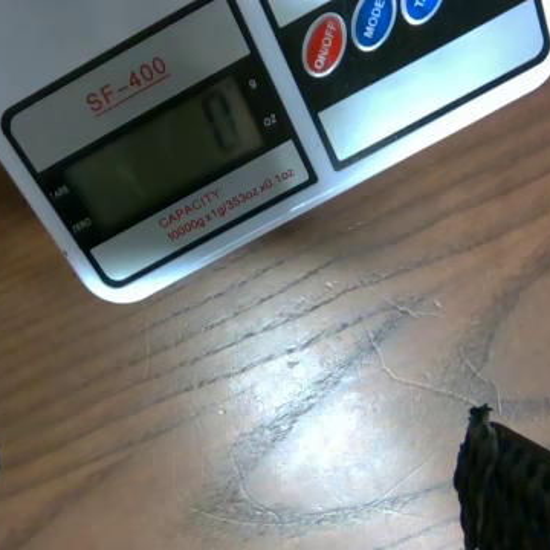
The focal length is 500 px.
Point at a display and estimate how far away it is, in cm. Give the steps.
Pixel: (145, 168)
Edge pixels: (84, 204), (250, 110)
Span in pixels = sqrt((250 - 84)^2 + (204 - 110)^2) = 191 px
Physical span ≈ 5.2 cm
Distance = focal length * physical span / span in pixels = 500 * 5.2 / 191 = 13.6 cm
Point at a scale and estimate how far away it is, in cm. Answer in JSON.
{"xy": [184, 116], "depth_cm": 13.2}
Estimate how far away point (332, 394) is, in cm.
17.4
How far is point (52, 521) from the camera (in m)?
0.18
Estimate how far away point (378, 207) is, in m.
0.16
